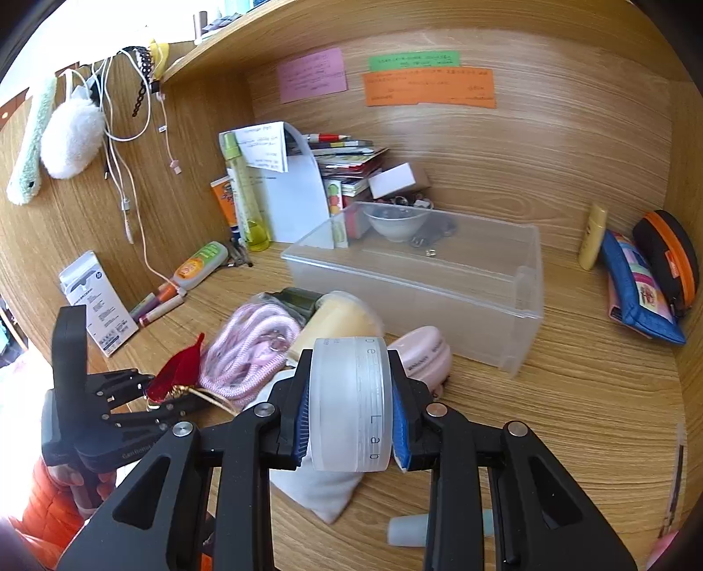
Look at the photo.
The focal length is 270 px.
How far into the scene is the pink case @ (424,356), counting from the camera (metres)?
Roughly 0.176 m.
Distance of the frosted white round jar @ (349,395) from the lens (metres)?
Roughly 0.091 m.
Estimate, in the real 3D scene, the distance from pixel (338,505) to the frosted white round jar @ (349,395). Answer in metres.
Roughly 0.118 m.
